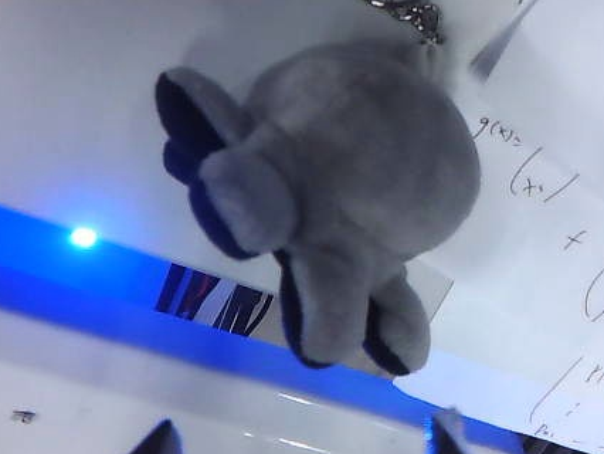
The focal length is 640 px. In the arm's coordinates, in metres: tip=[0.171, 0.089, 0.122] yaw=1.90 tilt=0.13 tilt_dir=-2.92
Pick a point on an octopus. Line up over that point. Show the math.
Octopus: at (346, 178)
Going straight down, the gripper lands at: (312, 331)
Offset right in the picture ≈ 0.006 m
Offset up in the picture ≈ 0.020 m
Picture right, in the arm's axes = (cos(yaw), sin(yaw)) = (cos(1.90), sin(1.90)) = (-0.323, 0.946)
Picture up, in the arm's axes = (-sin(yaw), cos(yaw)) = (-0.946, -0.323)
Move = offset right * picture right + offset up * picture up = 0.006 * (-0.323, 0.946) + 0.020 * (-0.946, -0.323) = (-0.021, -0.001) m
Goal = tip + move = (0.171, 0.089) + (-0.021, -0.001) = (0.150, 0.088) m
Length of the move = sqrt((-0.021)^2 + (-0.001)^2) = 0.021 m
Lined up before moving (within 0.02 m)? 0.021 >= 0.02, so no
